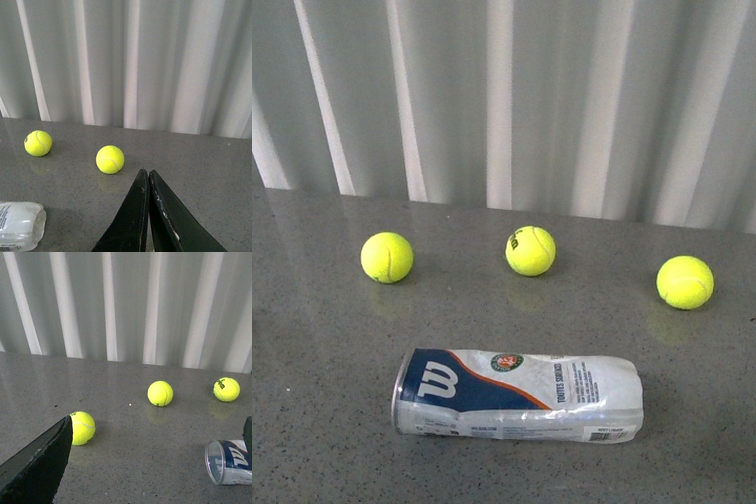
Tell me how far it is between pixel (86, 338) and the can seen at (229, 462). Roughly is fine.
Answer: It comes to 0.60 metres.
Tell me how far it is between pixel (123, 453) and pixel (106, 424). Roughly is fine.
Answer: It comes to 0.09 metres.
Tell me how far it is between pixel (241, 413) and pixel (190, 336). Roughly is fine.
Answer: It comes to 0.29 metres.
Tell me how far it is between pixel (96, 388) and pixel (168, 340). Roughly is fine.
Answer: It comes to 0.29 metres.
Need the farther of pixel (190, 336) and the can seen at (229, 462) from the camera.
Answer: My answer is pixel (190, 336).
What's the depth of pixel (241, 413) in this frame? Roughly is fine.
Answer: Depth: 0.54 metres.
